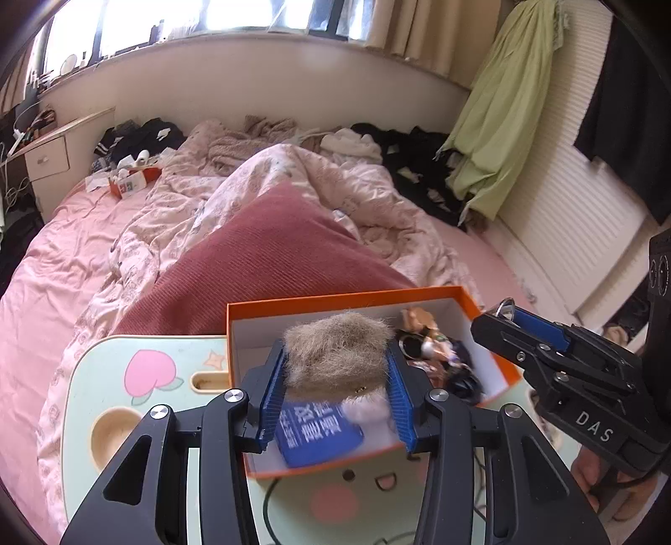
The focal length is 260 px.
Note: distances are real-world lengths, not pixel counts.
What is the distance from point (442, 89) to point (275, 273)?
4.333ft

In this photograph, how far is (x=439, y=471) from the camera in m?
0.046

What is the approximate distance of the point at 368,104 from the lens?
41.35 inches

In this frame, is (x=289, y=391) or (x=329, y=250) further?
(x=329, y=250)

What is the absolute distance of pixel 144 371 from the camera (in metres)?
0.179

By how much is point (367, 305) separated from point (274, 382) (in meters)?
0.151

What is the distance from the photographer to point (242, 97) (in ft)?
3.051

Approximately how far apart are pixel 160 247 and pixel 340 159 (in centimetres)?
73.9

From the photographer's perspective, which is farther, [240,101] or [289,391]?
[240,101]

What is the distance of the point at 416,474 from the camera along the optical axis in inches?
6.86

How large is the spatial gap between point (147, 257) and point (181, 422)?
561 mm

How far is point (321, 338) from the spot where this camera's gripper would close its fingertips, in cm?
2.2

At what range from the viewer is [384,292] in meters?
0.227

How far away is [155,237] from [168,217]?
0.231 ft

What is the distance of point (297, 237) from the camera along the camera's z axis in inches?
11.69

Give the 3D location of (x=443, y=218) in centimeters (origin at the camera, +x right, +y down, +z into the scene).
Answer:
(48.5, -26.7, 102.7)

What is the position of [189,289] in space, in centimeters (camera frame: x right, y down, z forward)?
(-15.5, 1.1, 25.4)

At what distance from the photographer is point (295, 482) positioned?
0.154 metres

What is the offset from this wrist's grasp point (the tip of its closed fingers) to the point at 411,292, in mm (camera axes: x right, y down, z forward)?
(76, -23, 106)

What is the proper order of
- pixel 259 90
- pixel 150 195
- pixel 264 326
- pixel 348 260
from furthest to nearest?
pixel 259 90 > pixel 150 195 > pixel 348 260 > pixel 264 326

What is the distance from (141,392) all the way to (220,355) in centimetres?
8.7

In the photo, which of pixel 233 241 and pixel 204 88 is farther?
pixel 204 88

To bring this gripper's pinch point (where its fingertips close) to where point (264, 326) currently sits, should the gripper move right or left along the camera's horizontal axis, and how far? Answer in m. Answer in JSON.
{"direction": "left", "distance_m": 0.057}

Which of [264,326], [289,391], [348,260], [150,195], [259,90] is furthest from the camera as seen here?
[259,90]

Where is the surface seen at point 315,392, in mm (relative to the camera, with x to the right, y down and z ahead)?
(-7, 48, 103)

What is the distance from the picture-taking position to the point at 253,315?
0.203 metres

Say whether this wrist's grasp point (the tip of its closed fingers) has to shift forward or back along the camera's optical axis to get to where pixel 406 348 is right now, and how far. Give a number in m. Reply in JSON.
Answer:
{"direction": "forward", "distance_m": 0.091}
